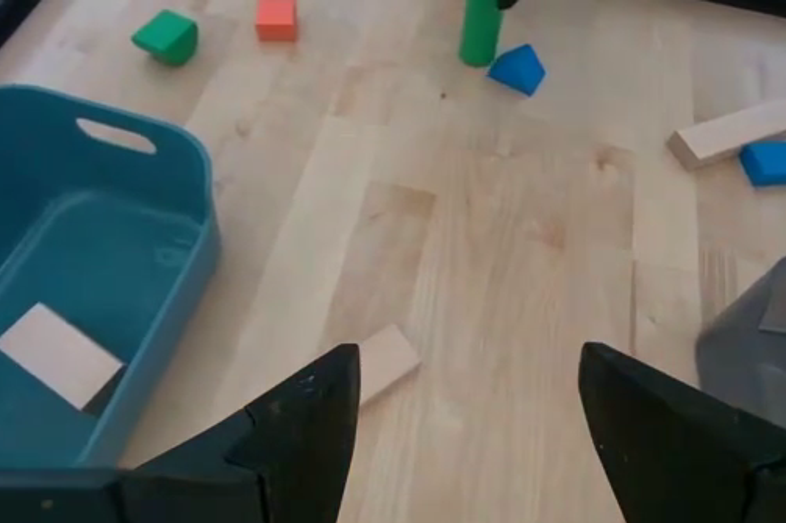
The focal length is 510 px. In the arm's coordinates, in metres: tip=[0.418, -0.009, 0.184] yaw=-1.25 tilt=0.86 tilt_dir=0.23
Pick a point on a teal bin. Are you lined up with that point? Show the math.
Teal bin: at (66, 220)
Going straight down, the gripper lands at: (404, 488)
Gap right in the picture: about -0.219 m
Gap up in the picture: about 0.156 m
Picture right, in the arm's axes = (cos(yaw), sin(yaw)) = (cos(-1.25), sin(-1.25)) = (0.315, -0.949)
Picture up, in the arm's axes = (-sin(yaw), cos(yaw)) = (0.949, 0.315)
Move = gap right * picture right + gap up * picture up = -0.219 * (0.315, -0.949) + 0.156 * (0.949, 0.315) = (0.079, 0.257) m
Target = tip + move = (0.418, -0.009) + (0.079, 0.257) = (0.497, 0.248) m
Length of the move = sqrt(0.079^2 + 0.257^2) = 0.269 m
Lined up (within 0.02 m)? 0.269 >= 0.02, so no
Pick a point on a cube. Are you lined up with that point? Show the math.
Cube: at (785, 163)
Going straight down, the gripper lands at: (404, 488)
Gap right in the picture: about 0.280 m
Gap up in the picture: about 0.224 m
Picture right, in the arm's axes = (cos(yaw), sin(yaw)) = (cos(-1.25), sin(-1.25)) = (0.315, -0.949)
Picture up, in the arm's axes = (-sin(yaw), cos(yaw)) = (0.949, 0.315)
Move = gap right * picture right + gap up * picture up = 0.280 * (0.315, -0.949) + 0.224 * (0.949, 0.315) = (0.301, -0.195) m
Target = tip + move = (0.418, -0.009) + (0.301, -0.195) = (0.719, -0.204) m
Length of the move = sqrt(0.301^2 + (-0.195)^2) = 0.359 m
Lined up (within 0.02 m)? 0.359 >= 0.02, so no
